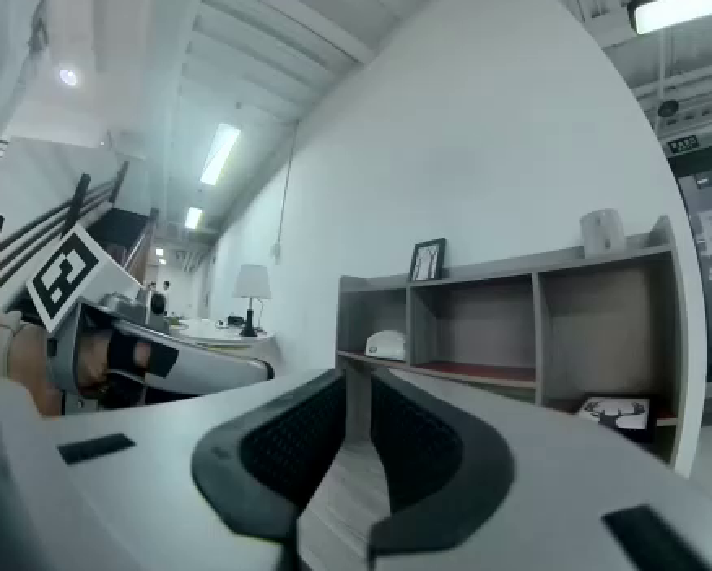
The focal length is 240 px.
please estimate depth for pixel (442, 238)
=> Close to 0.716 m.
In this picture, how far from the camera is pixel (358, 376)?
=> Roughly 0.895 m from the viewpoint.
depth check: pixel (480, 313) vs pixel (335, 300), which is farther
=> I'd go with pixel (335, 300).
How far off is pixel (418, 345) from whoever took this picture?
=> Roughly 0.642 m.
